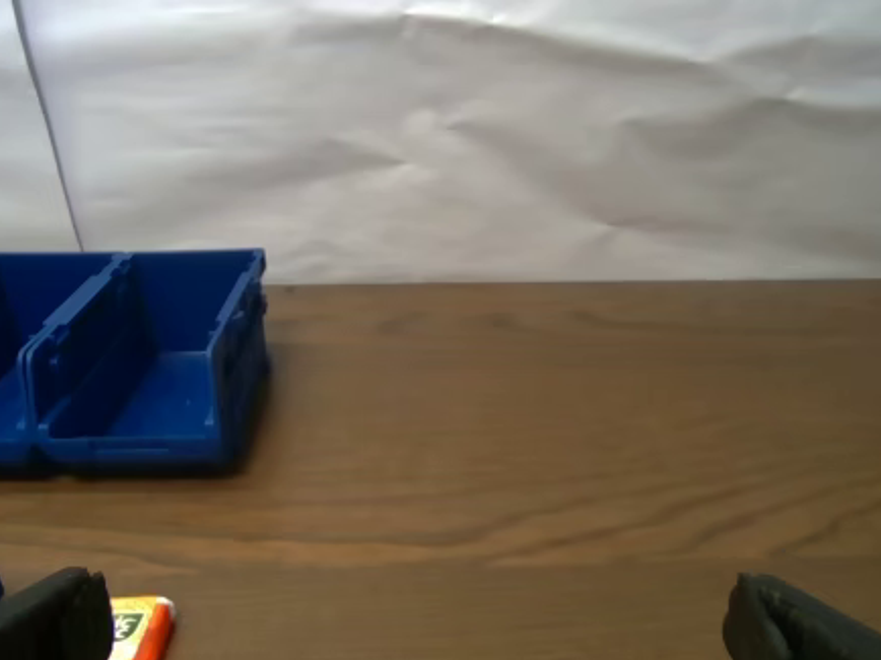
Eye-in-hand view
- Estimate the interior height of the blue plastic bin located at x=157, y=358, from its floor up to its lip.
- 78mm
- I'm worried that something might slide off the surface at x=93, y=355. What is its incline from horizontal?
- 88 deg
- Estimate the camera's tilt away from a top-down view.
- 63 deg
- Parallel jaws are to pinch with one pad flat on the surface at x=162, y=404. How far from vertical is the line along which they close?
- 1 deg
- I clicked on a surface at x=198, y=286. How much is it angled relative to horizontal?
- 88 deg
